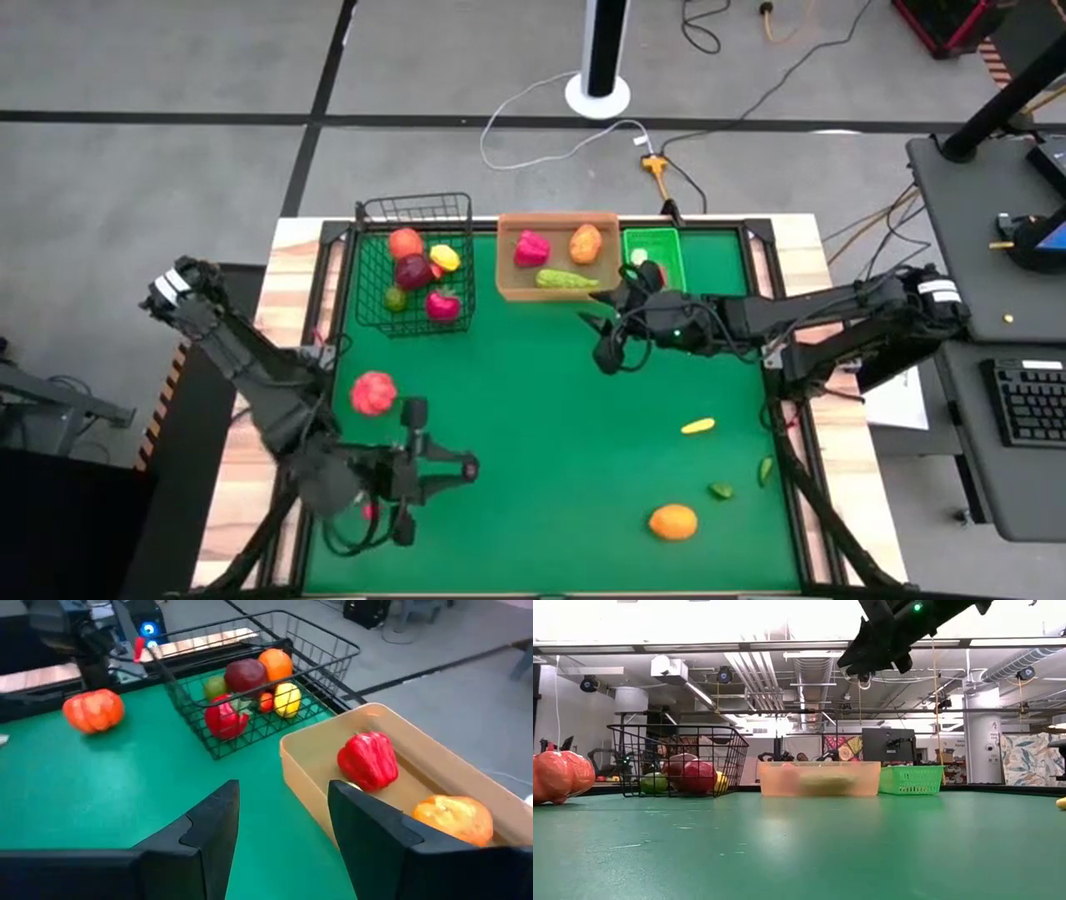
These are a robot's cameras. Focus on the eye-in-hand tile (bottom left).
Measured along the approach axis, the fingertips are short of the red pepper near [368, 760] by 8.6 inches.
With respect to the gripper tips, the lateral displacement of the red pepper near [368, 760] is 4.8 inches to the right.
